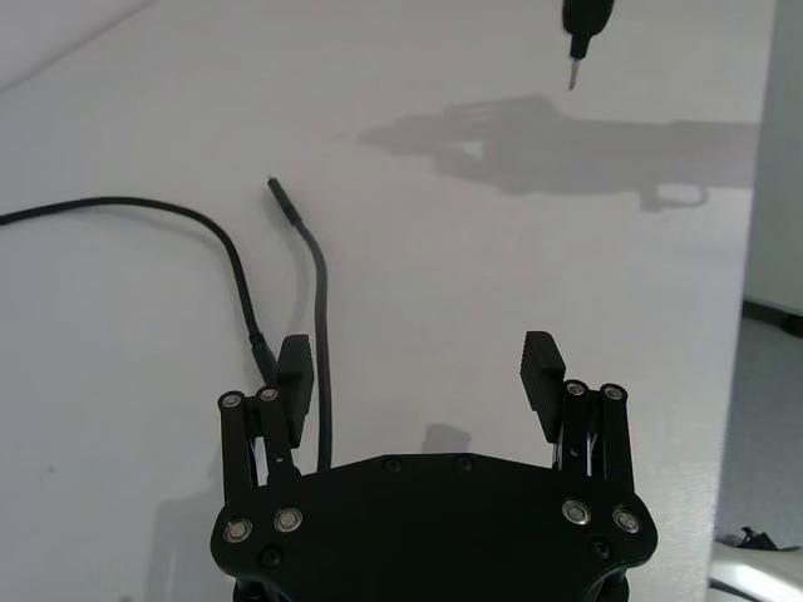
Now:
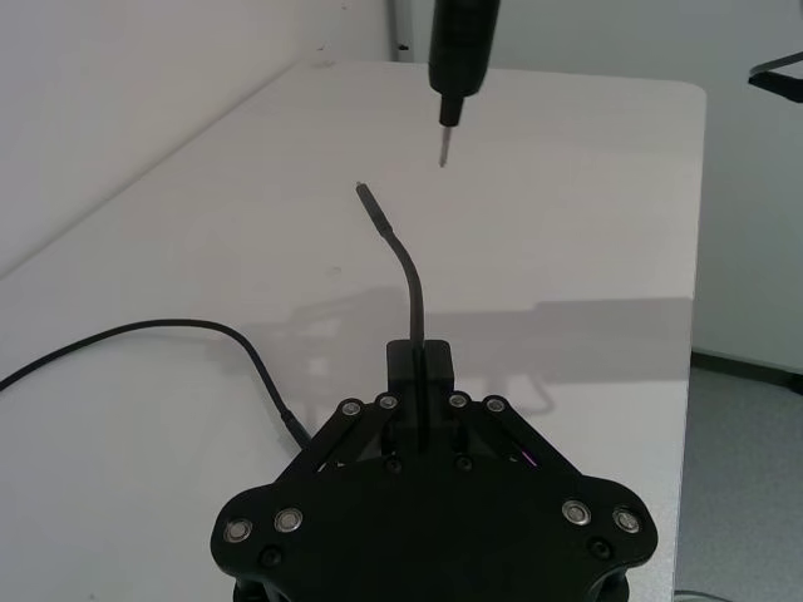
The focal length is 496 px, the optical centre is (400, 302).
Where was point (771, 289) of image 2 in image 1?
[781, 224]
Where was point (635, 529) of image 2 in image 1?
on the gripper
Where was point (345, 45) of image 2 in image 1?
out of view
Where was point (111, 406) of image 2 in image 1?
[73, 287]
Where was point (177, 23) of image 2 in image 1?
out of view
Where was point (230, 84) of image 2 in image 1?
out of view
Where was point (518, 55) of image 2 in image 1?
out of view
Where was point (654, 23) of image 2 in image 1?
out of view
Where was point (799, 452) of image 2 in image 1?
[783, 389]
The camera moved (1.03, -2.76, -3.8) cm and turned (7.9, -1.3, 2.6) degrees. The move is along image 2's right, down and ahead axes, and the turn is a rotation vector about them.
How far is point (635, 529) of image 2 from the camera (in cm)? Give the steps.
In image 1: it moves with the camera, so can't triangulate
Depth ≈ 9.7 cm
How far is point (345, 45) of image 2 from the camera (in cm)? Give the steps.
In image 1: out of view, so can't triangulate
Depth ≈ 83.7 cm
